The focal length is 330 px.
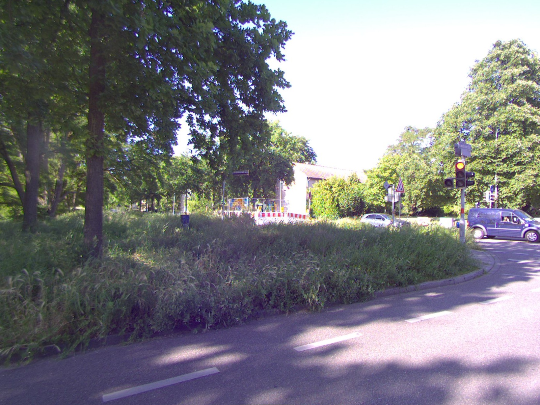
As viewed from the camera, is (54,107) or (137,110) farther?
(54,107)

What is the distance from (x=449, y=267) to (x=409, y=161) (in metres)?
27.7

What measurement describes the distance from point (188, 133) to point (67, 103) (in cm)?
277

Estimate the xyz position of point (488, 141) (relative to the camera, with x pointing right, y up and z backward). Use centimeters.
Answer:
(1839, 495, -2803)

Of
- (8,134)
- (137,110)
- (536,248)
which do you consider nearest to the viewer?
(137,110)

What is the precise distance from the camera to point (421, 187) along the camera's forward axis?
31663 millimetres

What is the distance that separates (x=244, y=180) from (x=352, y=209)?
19.6 m

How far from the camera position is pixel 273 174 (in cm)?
3127

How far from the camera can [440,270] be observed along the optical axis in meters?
7.53

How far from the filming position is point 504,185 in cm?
2850

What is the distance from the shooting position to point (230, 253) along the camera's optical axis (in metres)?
7.57

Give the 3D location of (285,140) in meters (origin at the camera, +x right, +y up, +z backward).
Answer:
(1.45, 5.70, -32.06)

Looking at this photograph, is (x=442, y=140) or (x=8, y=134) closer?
(x=8, y=134)

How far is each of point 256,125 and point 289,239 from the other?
307 cm

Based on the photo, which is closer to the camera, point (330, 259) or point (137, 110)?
point (137, 110)

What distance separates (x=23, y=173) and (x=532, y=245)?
20.4 meters

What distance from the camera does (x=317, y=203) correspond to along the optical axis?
48.1 m

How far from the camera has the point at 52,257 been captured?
5.68 metres

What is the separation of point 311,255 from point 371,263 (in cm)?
127

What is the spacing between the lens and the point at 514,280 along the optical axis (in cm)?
721

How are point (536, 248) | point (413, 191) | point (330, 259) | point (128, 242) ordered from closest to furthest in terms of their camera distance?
point (330, 259) → point (128, 242) → point (536, 248) → point (413, 191)

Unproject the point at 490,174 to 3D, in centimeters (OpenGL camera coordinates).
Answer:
(1931, 230, -2922)

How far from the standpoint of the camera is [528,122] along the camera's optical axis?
28.2m
